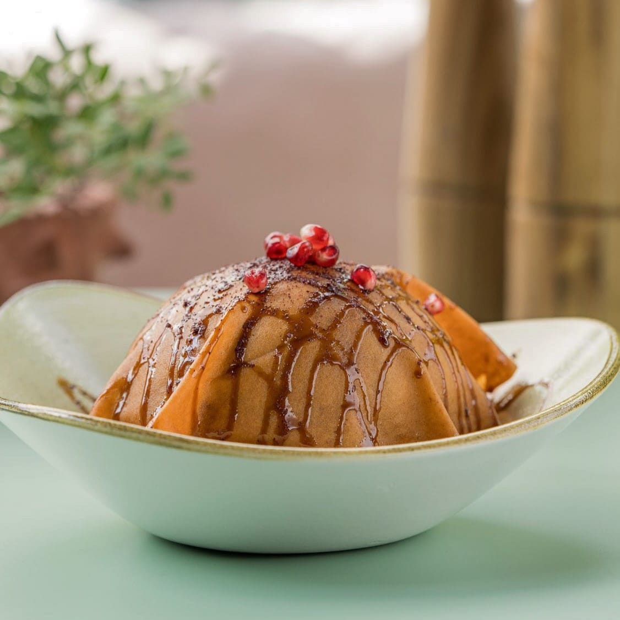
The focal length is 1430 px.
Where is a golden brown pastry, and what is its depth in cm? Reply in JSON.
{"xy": [305, 360], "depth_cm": 50.6}
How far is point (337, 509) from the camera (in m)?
0.461
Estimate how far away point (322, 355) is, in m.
0.508
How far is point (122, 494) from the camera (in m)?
0.473
